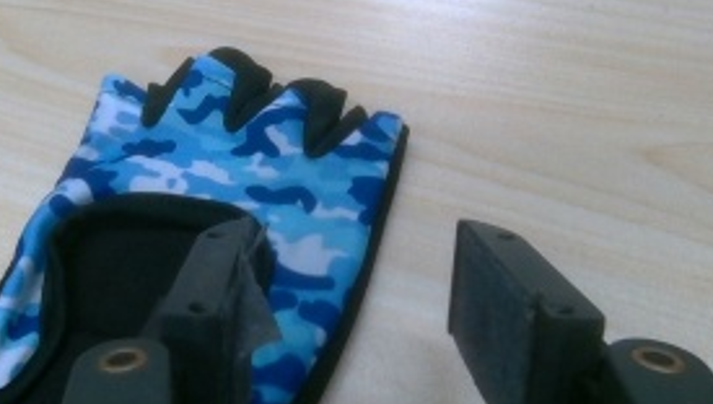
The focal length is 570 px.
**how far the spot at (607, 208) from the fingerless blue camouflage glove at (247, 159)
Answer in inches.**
Roughly 3.7 in.

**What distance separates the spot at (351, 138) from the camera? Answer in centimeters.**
Approximately 15.1 cm.

